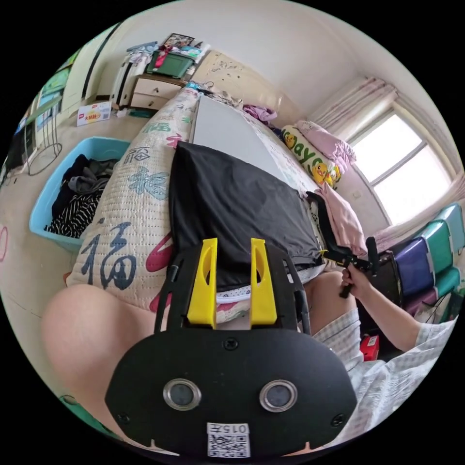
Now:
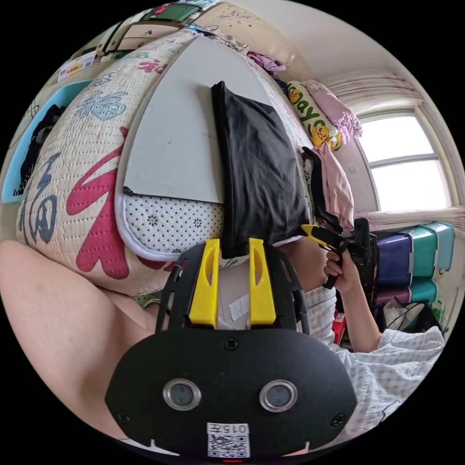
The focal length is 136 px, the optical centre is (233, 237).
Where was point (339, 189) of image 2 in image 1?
[345, 221]
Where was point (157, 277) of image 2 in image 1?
hidden
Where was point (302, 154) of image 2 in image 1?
[307, 198]
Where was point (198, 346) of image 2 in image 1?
on the gripper
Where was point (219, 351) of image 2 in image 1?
on the gripper
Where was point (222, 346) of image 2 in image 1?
on the gripper
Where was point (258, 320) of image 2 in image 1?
on the gripper
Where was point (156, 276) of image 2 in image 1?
hidden
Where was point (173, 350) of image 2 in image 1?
on the gripper
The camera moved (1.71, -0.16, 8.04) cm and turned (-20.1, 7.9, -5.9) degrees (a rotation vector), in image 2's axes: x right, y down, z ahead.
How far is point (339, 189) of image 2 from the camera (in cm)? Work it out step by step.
Match in image 1: (345, 221)
Lens distortion: too large to triangulate
Depth by eye ≈ 48.4 cm
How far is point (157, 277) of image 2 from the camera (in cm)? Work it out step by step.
Match in image 1: hidden, so can't triangulate
Depth by eye ≈ 15.1 cm
